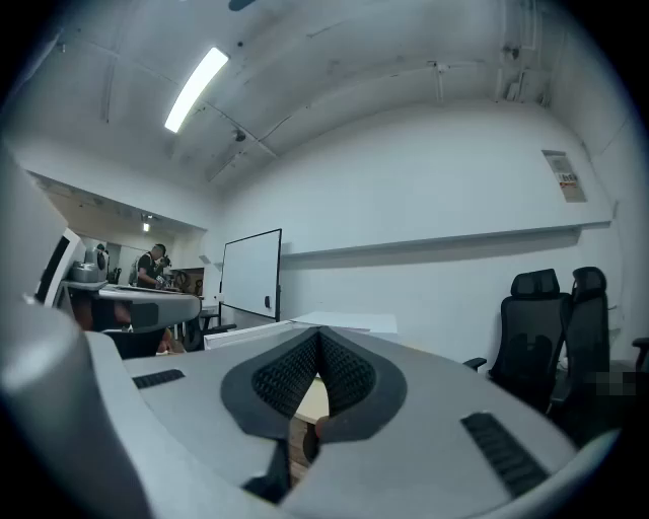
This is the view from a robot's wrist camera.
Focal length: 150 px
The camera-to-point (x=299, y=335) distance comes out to 9.5 centimeters.
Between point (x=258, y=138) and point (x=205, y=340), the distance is 228.1 centimeters.
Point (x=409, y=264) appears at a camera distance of 110.2 centimeters.
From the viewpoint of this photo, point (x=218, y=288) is 219.7 centimeters away.
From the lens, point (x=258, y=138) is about 164.7 centimeters away.
